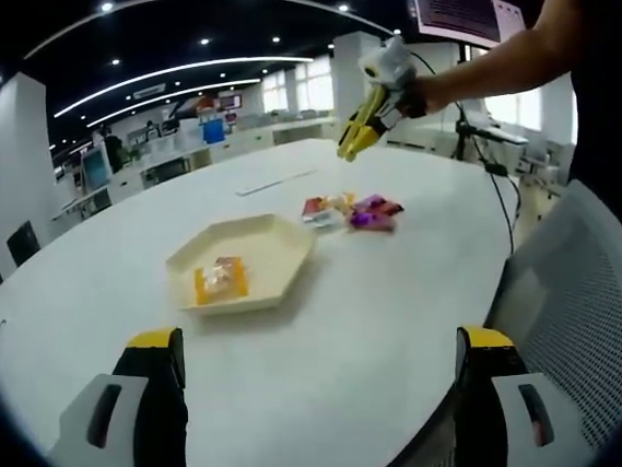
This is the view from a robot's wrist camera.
What's the distance to the orange snack packet at (x=220, y=280) from the camera position (cm)? Number only. 26.6
Along the optical axis, what's the offset from the large white oval table at (x=311, y=388) to the cream hexagonal tray at (x=278, y=235) (cm)? Number only. 20.9
Give the 3D distance separating the orange snack packet at (x=220, y=280) and the large white oval table at (x=311, y=388). In cm, please. Number only. 16.8
How far is pixel (x=153, y=218) away from pixel (x=192, y=164) (cm)? Number only. 278.9
